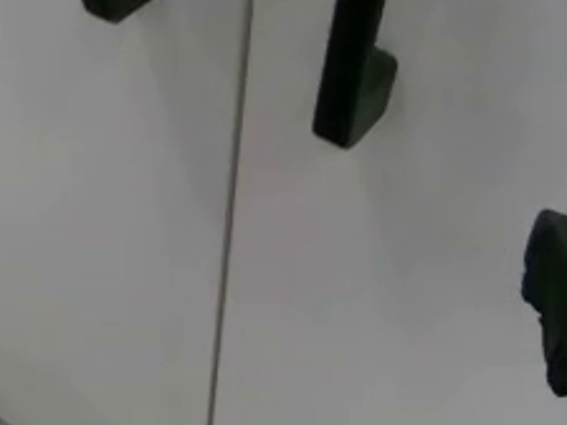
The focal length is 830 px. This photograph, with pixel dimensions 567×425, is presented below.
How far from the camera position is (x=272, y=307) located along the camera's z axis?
0.306 meters

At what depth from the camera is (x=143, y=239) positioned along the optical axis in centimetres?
33.0

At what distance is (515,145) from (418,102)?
2.5cm

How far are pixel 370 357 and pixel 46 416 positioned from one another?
0.357 meters

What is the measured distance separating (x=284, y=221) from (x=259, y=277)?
0.119 feet

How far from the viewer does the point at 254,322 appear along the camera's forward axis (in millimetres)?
320

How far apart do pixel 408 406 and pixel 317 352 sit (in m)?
0.037

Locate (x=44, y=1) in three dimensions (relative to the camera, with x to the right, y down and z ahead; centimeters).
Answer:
(-8.0, -7.0, 26.9)

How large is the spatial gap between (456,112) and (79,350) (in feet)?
0.990

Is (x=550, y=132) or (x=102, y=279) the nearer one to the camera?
(x=550, y=132)

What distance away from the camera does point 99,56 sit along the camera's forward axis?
271mm

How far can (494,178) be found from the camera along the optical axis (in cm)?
21.1

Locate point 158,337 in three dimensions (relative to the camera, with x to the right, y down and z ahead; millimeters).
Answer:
(-60, 59, 380)

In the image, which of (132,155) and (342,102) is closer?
(342,102)

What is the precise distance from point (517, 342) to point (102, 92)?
0.155 m

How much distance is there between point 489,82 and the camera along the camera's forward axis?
0.196 metres

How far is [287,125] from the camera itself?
0.242 metres

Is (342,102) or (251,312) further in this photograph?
(251,312)

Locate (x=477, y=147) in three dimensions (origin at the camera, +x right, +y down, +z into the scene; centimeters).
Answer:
(4.5, -1.5, 20.9)

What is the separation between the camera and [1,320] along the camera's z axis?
49.4 cm

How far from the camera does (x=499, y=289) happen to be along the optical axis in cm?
23.5

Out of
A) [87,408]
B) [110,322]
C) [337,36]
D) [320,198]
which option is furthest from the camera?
[87,408]

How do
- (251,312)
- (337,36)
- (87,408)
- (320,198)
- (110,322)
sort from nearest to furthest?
(337,36), (320,198), (251,312), (110,322), (87,408)
